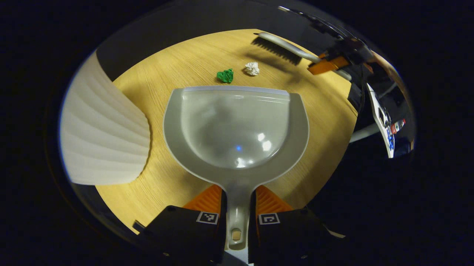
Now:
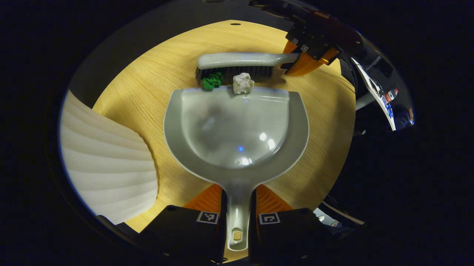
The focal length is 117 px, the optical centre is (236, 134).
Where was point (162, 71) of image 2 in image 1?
[180, 67]
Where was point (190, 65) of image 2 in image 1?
[204, 68]
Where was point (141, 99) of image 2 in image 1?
[155, 87]
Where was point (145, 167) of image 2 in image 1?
[141, 142]
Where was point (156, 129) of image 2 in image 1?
[161, 115]
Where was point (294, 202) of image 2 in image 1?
hidden
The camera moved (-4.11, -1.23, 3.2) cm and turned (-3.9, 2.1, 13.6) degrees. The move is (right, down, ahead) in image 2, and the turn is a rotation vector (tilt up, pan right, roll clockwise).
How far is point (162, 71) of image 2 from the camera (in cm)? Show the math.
Same point in image 1: (180, 67)
Lens distortion: too large to triangulate
Estimated depth ≈ 25.4 cm
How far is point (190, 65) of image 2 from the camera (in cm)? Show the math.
Same point in image 1: (204, 68)
Lens distortion: too large to triangulate
Estimated depth ≈ 25.9 cm
